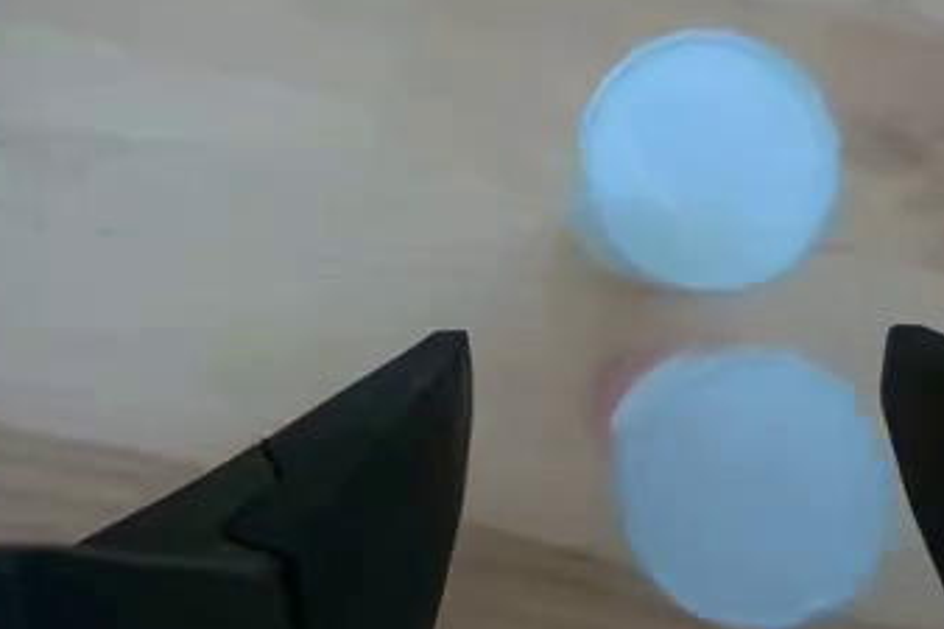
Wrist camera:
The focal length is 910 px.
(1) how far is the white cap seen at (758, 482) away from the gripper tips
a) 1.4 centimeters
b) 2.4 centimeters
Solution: b)
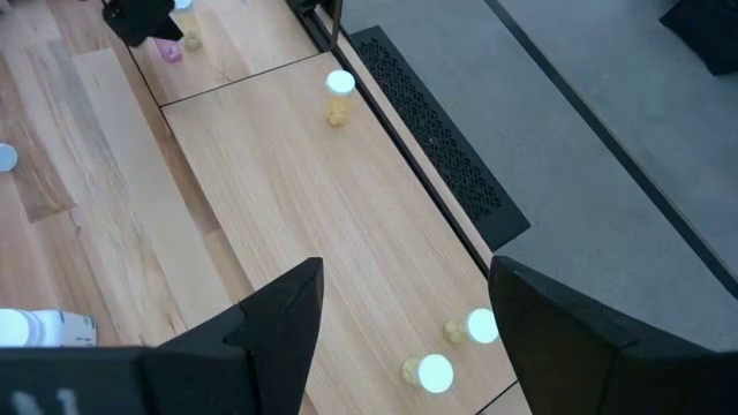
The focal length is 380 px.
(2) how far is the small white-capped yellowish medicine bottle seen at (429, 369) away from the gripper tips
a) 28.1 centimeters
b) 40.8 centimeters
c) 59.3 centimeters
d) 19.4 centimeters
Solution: d)
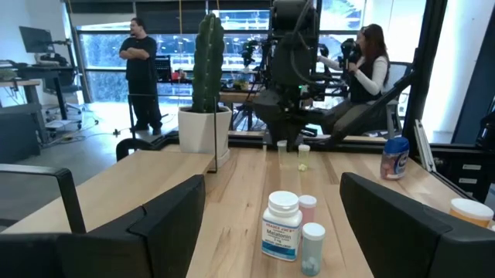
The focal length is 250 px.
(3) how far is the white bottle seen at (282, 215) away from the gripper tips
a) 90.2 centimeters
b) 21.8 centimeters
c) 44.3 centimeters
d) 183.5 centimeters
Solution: b)
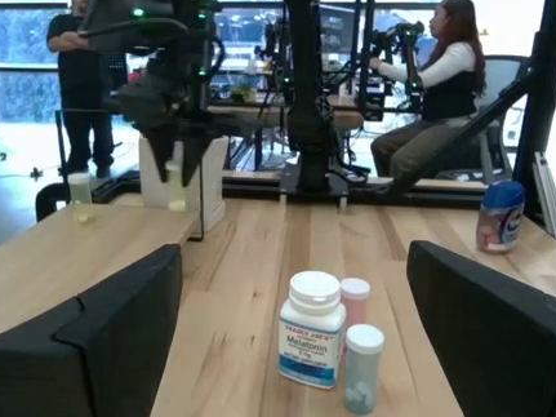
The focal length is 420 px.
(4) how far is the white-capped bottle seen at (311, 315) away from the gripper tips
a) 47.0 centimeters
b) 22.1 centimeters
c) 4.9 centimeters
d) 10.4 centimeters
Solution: b)
